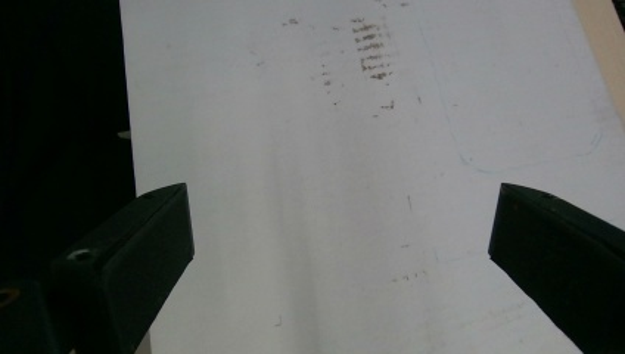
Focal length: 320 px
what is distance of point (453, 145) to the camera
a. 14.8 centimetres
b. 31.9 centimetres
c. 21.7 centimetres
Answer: b. 31.9 centimetres
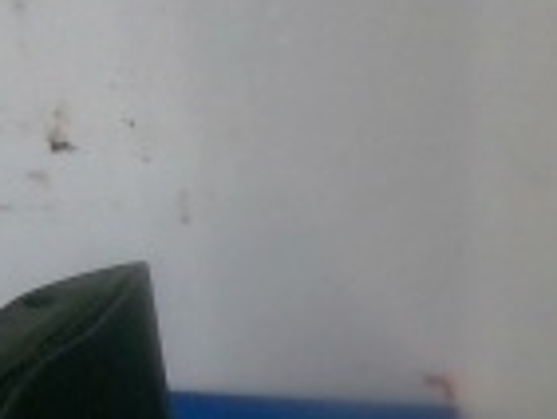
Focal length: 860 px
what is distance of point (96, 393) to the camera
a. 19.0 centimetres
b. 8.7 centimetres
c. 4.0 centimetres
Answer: b. 8.7 centimetres
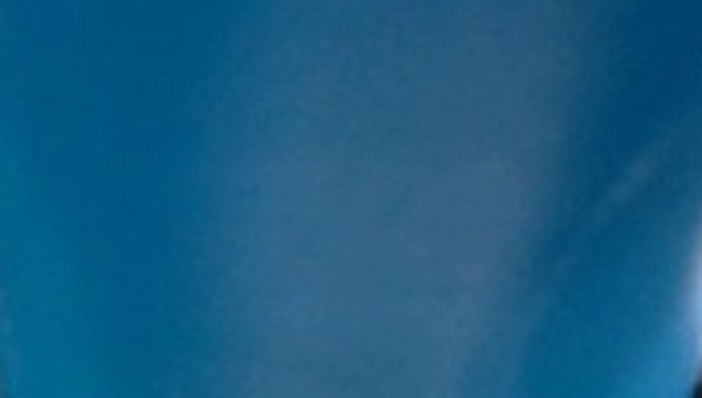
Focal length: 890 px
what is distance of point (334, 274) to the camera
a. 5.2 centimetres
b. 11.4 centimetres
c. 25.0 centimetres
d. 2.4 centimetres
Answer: a. 5.2 centimetres
